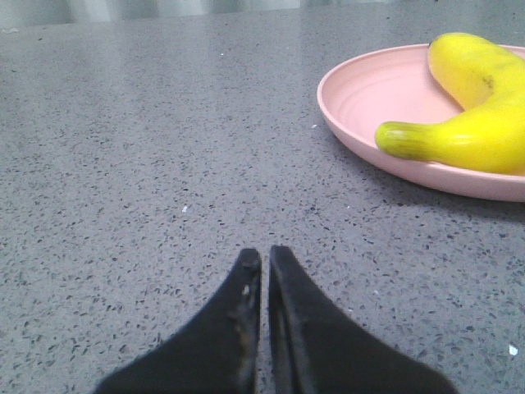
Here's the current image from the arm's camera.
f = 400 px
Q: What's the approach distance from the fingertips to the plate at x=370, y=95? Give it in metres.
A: 0.219 metres more.
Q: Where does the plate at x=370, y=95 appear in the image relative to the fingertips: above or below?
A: The plate at x=370, y=95 appears above the fingertips in the image.
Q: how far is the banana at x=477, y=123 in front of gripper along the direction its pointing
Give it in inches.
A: Around 3.4 inches forward.
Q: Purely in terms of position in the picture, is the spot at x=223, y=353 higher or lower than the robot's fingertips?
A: The spot at x=223, y=353 is lower in the picture.
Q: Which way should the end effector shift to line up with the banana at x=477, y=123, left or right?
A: Pretty sure it's right.
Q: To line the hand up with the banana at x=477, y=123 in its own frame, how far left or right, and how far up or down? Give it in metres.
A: You'd move 0.101 metres right and 0.030 metres up.
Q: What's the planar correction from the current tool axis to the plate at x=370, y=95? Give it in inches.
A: Go 3.4 inches right and 0.9 inches up.
